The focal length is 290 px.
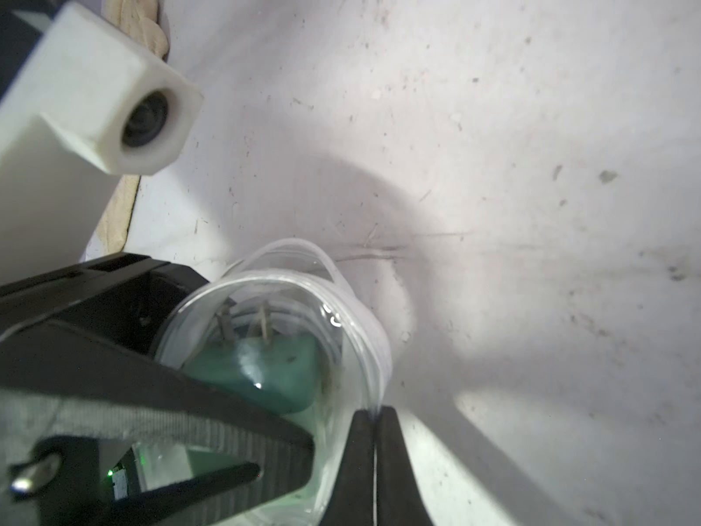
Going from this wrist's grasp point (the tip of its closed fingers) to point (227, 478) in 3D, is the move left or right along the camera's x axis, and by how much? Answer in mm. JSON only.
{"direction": "left", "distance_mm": 44}

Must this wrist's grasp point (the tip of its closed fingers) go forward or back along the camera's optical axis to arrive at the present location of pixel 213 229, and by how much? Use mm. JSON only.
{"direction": "forward", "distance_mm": 96}

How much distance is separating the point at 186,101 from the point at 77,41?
2.2 centimetres

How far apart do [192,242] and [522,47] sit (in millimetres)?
212

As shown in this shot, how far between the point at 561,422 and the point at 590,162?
2.48 inches

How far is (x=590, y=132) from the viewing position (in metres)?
0.066

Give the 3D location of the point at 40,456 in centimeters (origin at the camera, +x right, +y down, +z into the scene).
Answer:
(-7.2, 4.2, 7.5)

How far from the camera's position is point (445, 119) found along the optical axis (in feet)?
0.292

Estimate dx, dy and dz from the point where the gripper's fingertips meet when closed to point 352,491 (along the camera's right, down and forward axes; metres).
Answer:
(-0.007, -0.003, -0.032)

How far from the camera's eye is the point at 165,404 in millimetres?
78

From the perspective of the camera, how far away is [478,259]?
0.281 ft

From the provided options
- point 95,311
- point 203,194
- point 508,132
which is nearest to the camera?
point 508,132

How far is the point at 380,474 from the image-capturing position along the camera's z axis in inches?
2.71

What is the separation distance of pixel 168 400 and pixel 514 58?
124 millimetres

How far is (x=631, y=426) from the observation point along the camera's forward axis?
6.6cm

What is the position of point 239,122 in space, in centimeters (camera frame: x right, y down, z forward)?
(-6.0, -7.2, 16.6)

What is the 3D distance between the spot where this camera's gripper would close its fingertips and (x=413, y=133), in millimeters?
90

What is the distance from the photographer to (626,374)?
6.6 cm

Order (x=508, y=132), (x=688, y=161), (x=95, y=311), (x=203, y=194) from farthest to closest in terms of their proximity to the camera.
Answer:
(x=203, y=194), (x=95, y=311), (x=508, y=132), (x=688, y=161)

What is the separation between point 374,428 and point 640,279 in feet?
0.246

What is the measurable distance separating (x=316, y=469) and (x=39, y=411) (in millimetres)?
73

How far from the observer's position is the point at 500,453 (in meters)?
0.086

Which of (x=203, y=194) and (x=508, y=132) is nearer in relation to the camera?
(x=508, y=132)

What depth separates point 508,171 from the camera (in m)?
0.079

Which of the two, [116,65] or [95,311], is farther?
[95,311]

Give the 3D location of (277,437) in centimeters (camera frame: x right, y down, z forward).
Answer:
(-2.0, 4.6, 8.6)
